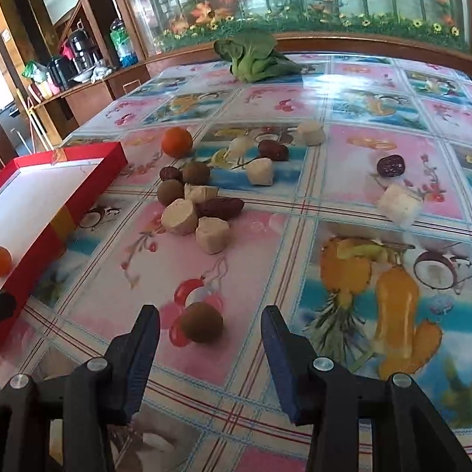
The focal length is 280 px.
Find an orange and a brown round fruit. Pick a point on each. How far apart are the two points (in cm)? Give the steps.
Orange: pixel (177, 143), depth ≈ 26.6 cm
Brown round fruit: pixel (202, 322), depth ≈ 13.5 cm
Gap in the image plane ≈ 14.3 cm
Depth gap = 26.6 − 13.5 = 13.1 cm
Total distance = √(gap in the image plane² + depth gap²) = √(14.3² + 13.1²) = 19.4 cm
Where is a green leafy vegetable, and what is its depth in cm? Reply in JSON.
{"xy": [251, 54], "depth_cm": 38.5}
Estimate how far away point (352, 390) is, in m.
0.059
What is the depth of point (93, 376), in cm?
6.5
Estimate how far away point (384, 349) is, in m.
0.109
